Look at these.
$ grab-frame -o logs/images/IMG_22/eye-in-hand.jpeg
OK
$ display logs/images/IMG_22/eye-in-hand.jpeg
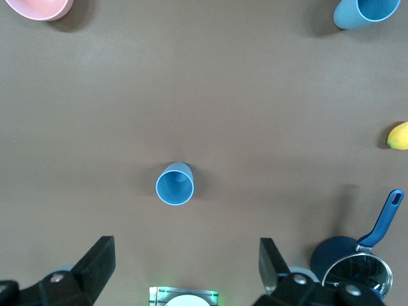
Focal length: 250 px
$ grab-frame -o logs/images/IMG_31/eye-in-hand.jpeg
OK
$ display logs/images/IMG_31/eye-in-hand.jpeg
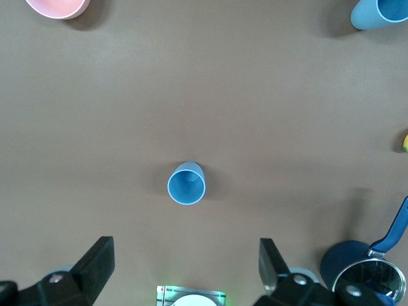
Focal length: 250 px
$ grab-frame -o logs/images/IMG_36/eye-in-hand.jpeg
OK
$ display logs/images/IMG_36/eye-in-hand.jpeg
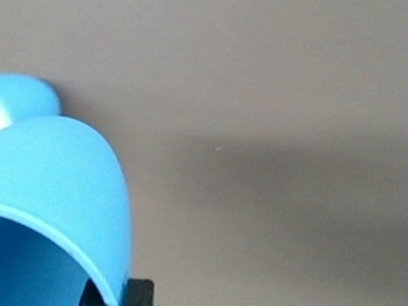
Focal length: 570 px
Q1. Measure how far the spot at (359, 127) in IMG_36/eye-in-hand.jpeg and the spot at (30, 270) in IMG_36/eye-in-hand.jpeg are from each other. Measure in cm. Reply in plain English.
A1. The actual distance between the spot at (359, 127) in IMG_36/eye-in-hand.jpeg and the spot at (30, 270) in IMG_36/eye-in-hand.jpeg is close to 27.6 centimetres.

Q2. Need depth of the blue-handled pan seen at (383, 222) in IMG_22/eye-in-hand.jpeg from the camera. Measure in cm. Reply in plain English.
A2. The distance between the lens and the blue-handled pan seen at (383, 222) in IMG_22/eye-in-hand.jpeg is 53.8 centimetres.

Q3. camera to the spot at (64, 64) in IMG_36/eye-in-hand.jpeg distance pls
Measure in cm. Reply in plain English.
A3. The depth of the spot at (64, 64) in IMG_36/eye-in-hand.jpeg is 43.7 centimetres.

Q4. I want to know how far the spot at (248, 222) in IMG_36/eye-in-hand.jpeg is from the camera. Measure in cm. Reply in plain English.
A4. The distance from the camera to the spot at (248, 222) in IMG_36/eye-in-hand.jpeg is 45.3 centimetres.

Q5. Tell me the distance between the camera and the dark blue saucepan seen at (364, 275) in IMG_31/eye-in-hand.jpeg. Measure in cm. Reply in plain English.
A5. The distance from the camera to the dark blue saucepan seen at (364, 275) in IMG_31/eye-in-hand.jpeg is 62.1 centimetres.

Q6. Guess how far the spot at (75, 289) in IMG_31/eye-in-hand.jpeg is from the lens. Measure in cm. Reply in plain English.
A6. The distance between the camera and the spot at (75, 289) in IMG_31/eye-in-hand.jpeg comes out to 10.1 centimetres.

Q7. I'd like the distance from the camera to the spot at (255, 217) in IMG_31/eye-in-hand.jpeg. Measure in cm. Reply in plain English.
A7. In camera coordinates, the spot at (255, 217) in IMG_31/eye-in-hand.jpeg has a depth of 64.1 centimetres.

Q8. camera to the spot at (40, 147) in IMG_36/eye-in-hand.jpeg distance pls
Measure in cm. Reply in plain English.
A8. The spot at (40, 147) in IMG_36/eye-in-hand.jpeg has a depth from the camera of 18.1 centimetres.

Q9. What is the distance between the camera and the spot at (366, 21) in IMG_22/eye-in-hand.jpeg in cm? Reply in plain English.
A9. The depth of the spot at (366, 21) in IMG_22/eye-in-hand.jpeg is 46.2 centimetres.

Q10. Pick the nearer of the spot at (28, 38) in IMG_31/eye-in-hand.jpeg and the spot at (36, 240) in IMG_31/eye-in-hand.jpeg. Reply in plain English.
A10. Of the spot at (28, 38) in IMG_31/eye-in-hand.jpeg and the spot at (36, 240) in IMG_31/eye-in-hand.jpeg, the lower depth value goes to the spot at (28, 38) in IMG_31/eye-in-hand.jpeg.

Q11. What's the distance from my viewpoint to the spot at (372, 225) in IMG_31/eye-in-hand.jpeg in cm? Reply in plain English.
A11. The spot at (372, 225) in IMG_31/eye-in-hand.jpeg is at a depth of 63.8 centimetres.

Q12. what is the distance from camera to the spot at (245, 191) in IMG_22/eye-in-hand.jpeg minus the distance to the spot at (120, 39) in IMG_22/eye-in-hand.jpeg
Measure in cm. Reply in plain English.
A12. How much farther the spot at (245, 191) in IMG_22/eye-in-hand.jpeg is than the spot at (120, 39) in IMG_22/eye-in-hand.jpeg from the camera: 9.0 centimetres.

